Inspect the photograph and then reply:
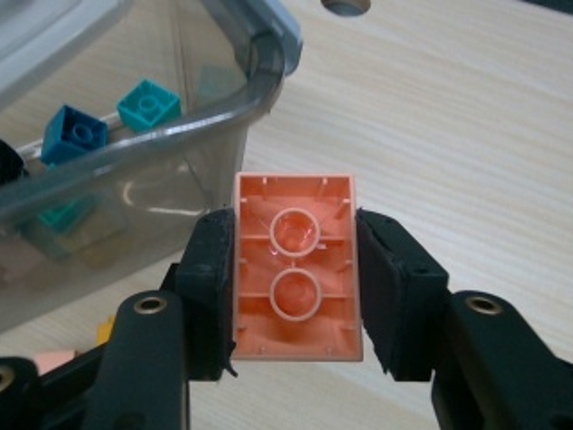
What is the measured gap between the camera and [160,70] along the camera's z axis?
320 mm

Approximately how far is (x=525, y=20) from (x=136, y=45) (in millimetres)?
372

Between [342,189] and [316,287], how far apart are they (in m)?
0.030

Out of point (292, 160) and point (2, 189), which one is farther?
point (292, 160)

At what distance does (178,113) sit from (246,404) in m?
0.198

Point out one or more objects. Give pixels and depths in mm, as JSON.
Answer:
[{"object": "teal brick", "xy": [149, 104], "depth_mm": 274}, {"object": "wall", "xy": [65, 217], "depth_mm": 147}, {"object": "dark blue brick", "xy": [74, 135], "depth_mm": 250}]

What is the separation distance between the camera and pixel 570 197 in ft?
0.976

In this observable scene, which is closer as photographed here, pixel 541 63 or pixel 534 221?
pixel 534 221

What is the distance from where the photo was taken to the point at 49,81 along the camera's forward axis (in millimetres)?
304

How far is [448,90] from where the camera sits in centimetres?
33.9

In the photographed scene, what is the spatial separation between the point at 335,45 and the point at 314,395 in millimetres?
288

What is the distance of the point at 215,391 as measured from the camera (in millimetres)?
213

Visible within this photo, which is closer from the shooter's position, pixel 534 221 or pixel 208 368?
pixel 208 368

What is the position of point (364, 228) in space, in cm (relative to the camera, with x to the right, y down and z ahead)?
(1.8, 0.3, 9.4)

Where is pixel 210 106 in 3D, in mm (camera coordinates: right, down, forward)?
(-27, -39, 138)

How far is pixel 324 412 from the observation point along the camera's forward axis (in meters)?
0.214

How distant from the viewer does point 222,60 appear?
196 mm

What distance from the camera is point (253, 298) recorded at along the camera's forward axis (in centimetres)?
9.5
